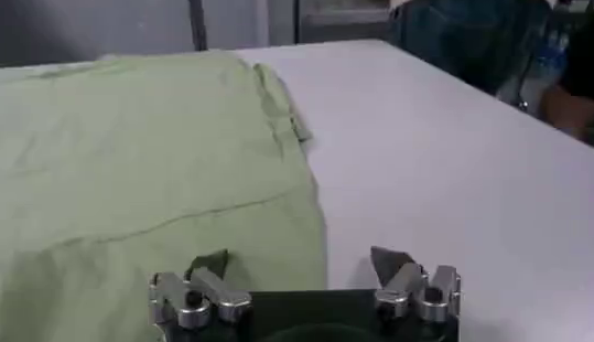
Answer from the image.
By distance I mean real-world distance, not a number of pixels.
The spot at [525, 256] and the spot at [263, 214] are 17.9 centimetres apart.
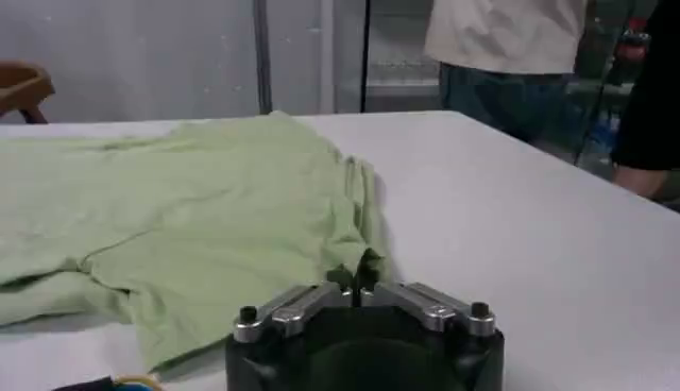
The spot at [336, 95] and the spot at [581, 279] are 134.9 centimetres apart.
